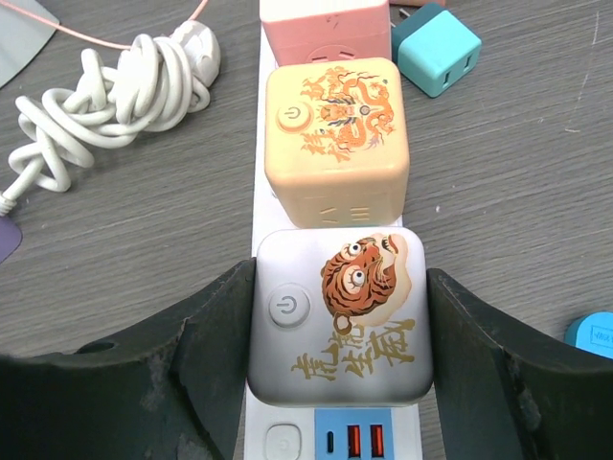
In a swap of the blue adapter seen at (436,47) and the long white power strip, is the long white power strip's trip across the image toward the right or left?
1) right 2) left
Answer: 1
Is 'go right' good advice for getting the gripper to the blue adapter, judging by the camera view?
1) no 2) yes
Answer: 2
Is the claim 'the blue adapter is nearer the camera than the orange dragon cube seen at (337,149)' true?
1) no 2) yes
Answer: 1
